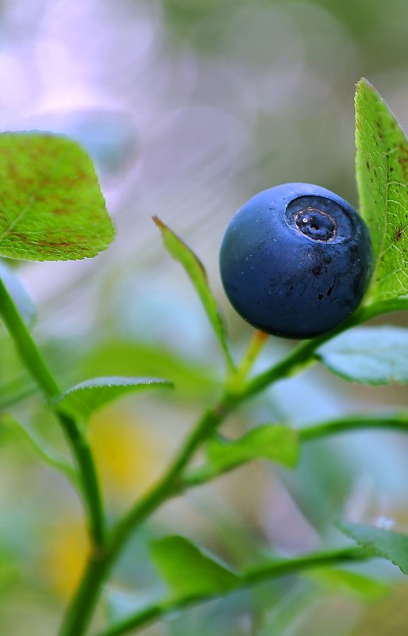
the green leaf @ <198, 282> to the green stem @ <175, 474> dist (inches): 0.5
